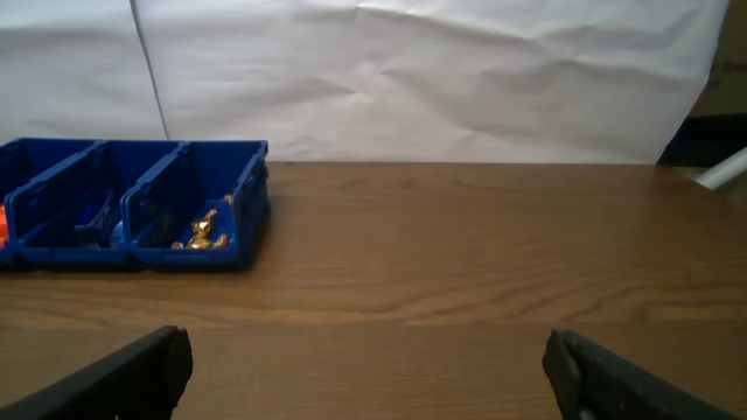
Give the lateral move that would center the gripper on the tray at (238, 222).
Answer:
13.3 cm left
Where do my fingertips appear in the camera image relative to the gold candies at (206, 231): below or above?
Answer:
Below
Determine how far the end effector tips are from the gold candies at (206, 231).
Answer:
About 32.5 cm
